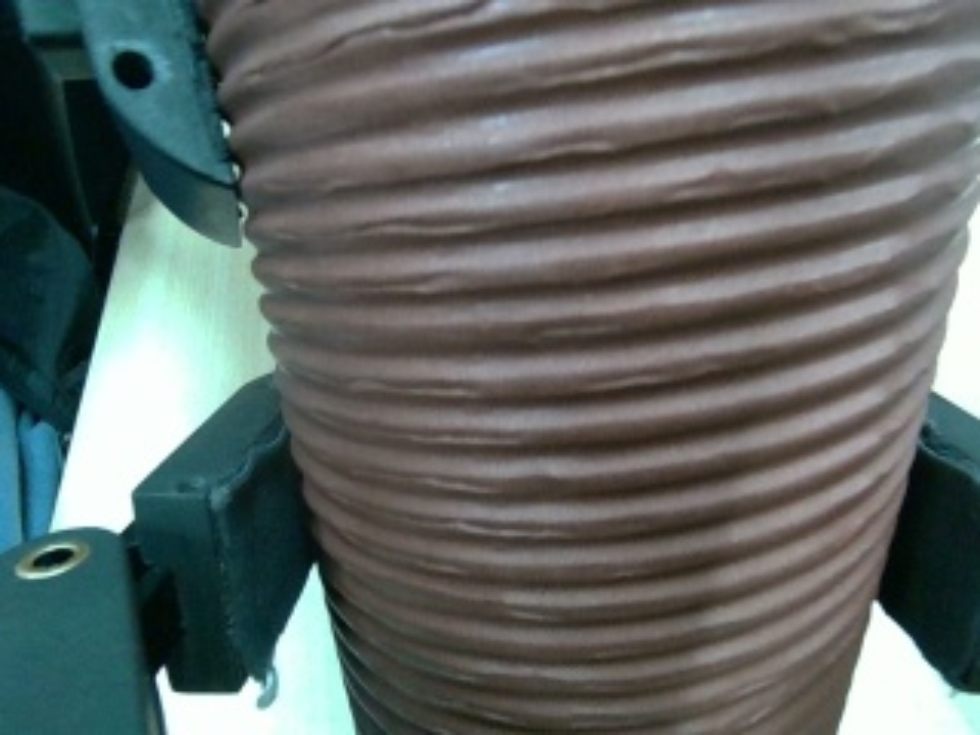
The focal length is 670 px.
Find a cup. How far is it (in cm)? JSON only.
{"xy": [607, 369], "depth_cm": 4.9}
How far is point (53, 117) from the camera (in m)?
0.329
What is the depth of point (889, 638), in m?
0.169
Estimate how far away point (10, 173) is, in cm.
31.9
